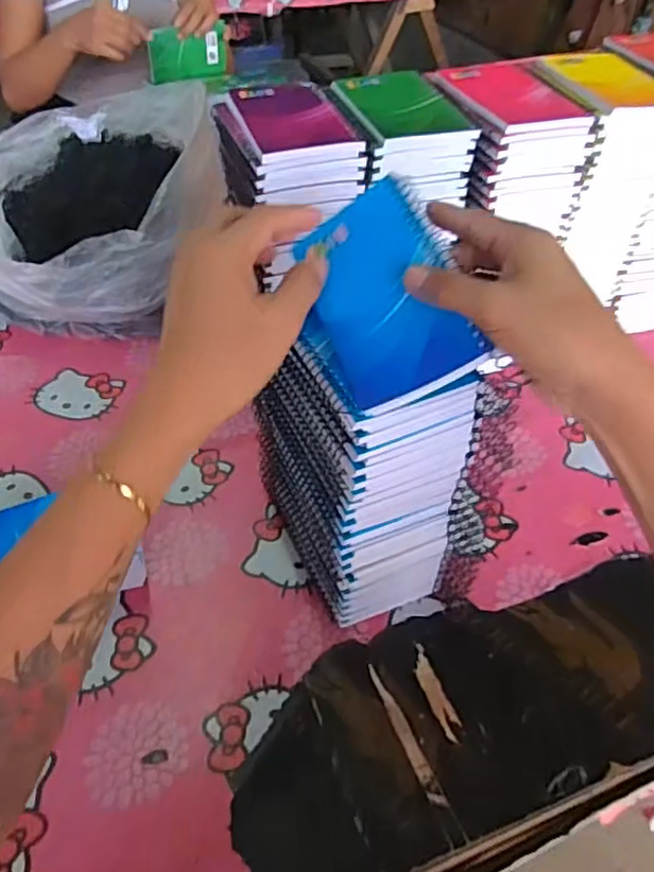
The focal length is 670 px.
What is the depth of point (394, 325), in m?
0.39
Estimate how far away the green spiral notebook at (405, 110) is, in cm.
55.9
